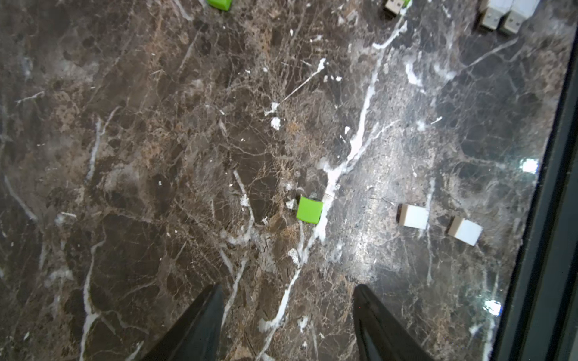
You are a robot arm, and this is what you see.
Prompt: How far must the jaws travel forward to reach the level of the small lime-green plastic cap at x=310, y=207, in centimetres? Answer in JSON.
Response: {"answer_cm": 7.0}

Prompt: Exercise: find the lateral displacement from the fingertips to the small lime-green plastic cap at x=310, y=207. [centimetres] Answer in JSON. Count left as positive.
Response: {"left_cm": -1.9}

